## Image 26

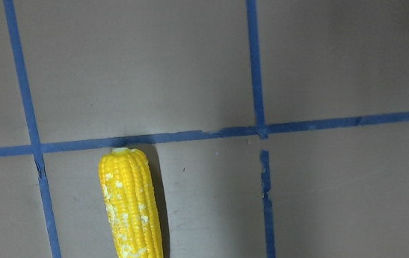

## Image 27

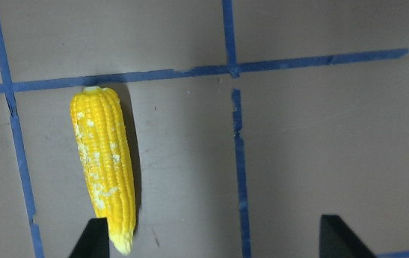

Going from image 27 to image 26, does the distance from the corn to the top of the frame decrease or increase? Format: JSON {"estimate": "increase"}
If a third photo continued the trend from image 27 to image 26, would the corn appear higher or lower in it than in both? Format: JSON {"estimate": "lower"}
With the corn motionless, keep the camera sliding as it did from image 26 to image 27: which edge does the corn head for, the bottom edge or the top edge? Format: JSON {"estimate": "the top edge"}
